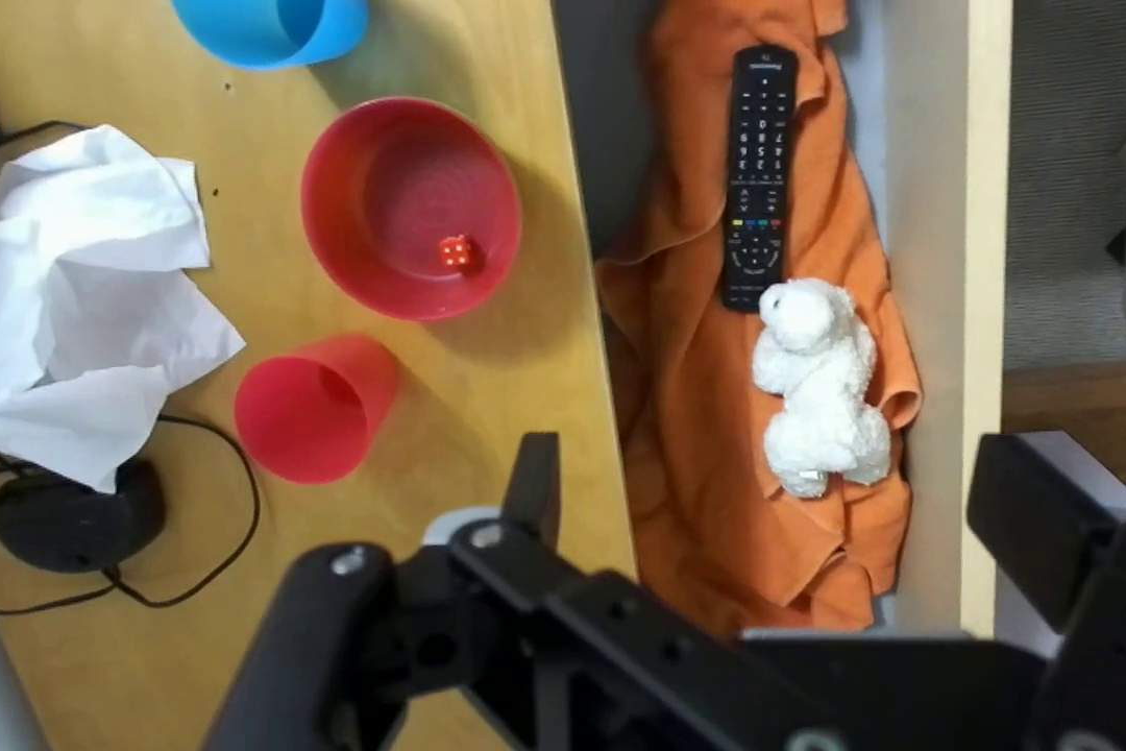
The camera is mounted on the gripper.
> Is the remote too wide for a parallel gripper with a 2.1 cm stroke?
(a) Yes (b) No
a
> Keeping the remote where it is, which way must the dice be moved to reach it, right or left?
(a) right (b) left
a
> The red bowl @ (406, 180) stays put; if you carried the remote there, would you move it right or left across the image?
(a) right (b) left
b
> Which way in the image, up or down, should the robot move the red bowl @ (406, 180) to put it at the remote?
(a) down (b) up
b
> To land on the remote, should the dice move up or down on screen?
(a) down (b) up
b
